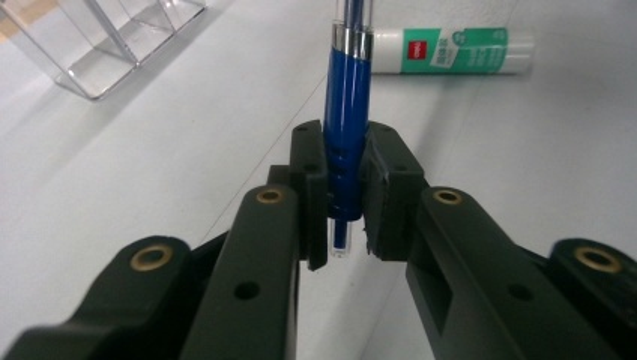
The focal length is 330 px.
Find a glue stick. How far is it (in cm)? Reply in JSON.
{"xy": [481, 50], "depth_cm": 18.2}
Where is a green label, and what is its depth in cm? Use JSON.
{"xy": [440, 50], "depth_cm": 18.4}
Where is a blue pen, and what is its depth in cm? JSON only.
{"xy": [346, 162], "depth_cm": 10.4}
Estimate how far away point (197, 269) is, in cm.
6.6
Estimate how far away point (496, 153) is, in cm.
16.8
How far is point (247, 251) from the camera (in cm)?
6.1
